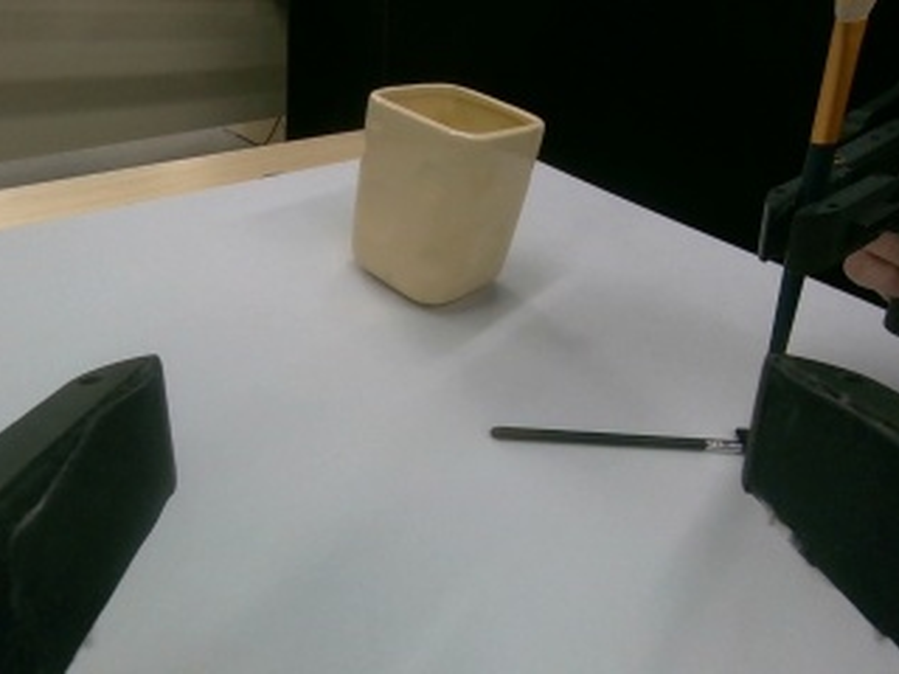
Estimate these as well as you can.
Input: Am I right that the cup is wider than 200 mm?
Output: no
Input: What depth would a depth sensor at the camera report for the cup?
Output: 311 mm
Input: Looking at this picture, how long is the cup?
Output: 139 mm
